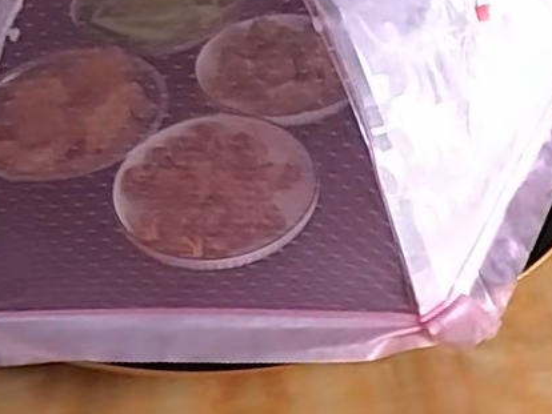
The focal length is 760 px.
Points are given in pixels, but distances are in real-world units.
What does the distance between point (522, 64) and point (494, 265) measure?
189mm

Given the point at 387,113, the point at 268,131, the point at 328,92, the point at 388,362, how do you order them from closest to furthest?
the point at 387,113 → the point at 388,362 → the point at 268,131 → the point at 328,92

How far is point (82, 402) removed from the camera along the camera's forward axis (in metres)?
0.585

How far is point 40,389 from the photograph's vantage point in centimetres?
59.7

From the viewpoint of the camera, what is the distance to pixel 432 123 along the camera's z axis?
0.567 m

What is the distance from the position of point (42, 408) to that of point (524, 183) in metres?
0.432

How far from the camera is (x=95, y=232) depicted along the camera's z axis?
56.9cm

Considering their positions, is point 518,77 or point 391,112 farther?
point 518,77

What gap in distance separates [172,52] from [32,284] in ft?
1.026

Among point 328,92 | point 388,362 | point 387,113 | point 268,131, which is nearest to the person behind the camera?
point 387,113

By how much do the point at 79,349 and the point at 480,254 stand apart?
1.028 ft

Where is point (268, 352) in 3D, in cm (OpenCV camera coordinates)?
(-0.6, 10.5, 55.7)

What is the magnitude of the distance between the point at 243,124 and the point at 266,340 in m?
0.206

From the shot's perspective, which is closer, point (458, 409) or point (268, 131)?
point (458, 409)

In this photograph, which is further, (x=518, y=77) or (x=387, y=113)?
(x=518, y=77)

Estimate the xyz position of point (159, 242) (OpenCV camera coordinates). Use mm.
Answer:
(-95, 28, 608)

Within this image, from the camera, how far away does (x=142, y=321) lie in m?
0.574

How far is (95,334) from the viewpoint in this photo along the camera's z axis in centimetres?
57.1

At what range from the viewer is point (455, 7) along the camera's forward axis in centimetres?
60.6

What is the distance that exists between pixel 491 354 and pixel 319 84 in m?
0.298

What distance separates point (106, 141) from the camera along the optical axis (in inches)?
27.97

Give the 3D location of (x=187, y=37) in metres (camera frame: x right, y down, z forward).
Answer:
(-0.096, -0.182, 0.796)

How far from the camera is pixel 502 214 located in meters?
0.614
